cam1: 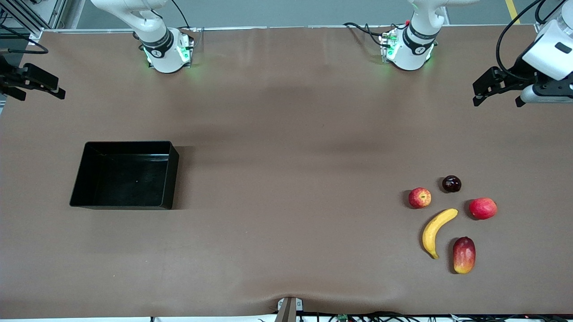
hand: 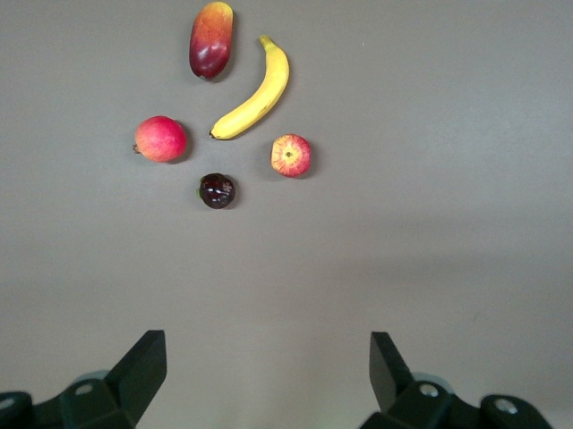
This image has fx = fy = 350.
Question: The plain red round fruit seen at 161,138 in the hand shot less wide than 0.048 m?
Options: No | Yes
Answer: No

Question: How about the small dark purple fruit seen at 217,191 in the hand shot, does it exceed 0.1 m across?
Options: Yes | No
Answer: No

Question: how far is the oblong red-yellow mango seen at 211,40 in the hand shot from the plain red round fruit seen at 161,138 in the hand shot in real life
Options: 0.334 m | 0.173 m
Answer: 0.173 m

